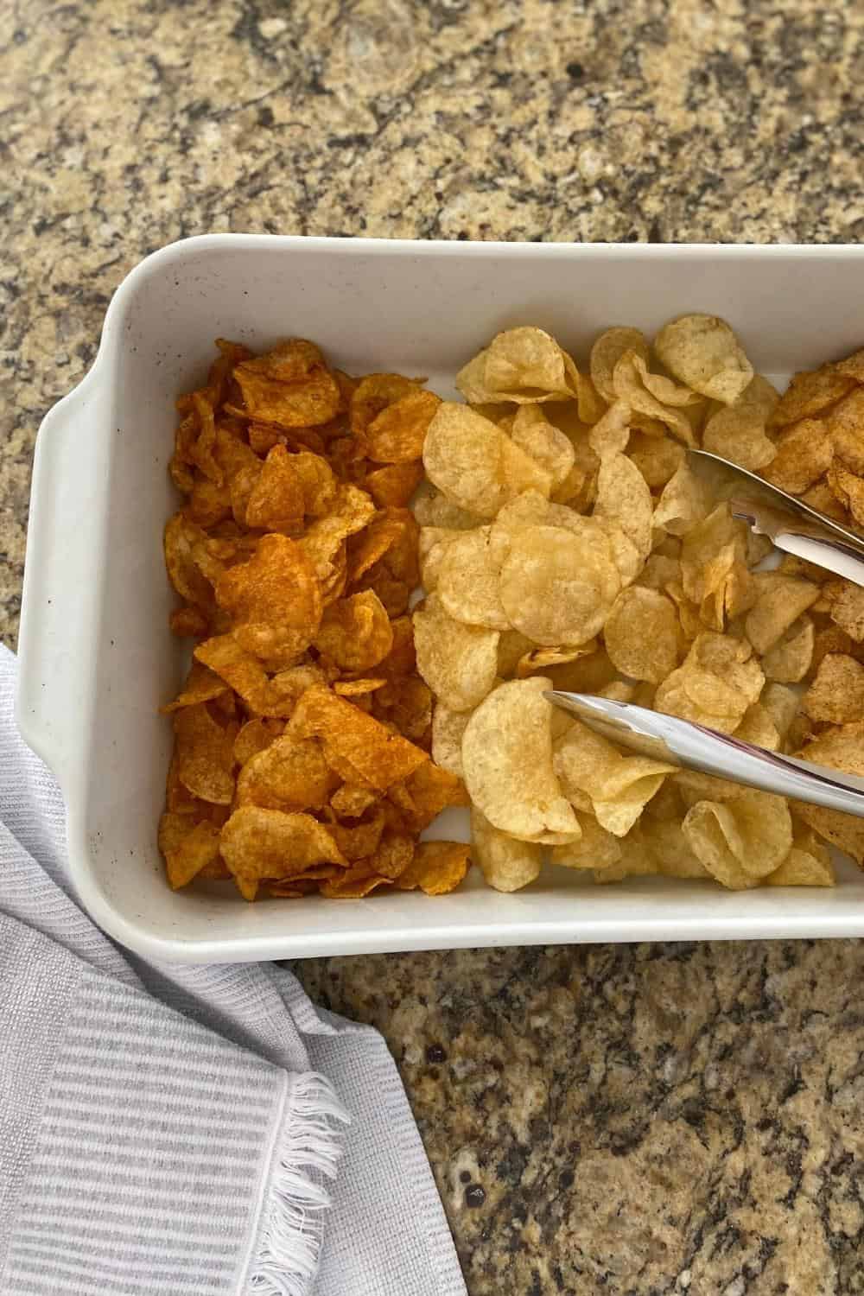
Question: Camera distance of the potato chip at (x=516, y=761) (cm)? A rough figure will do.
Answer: 60 cm.

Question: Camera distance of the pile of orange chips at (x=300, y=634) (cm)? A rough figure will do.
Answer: 60 cm.

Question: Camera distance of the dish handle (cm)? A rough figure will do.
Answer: 57 cm.

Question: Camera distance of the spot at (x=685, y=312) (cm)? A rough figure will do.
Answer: 62 cm.

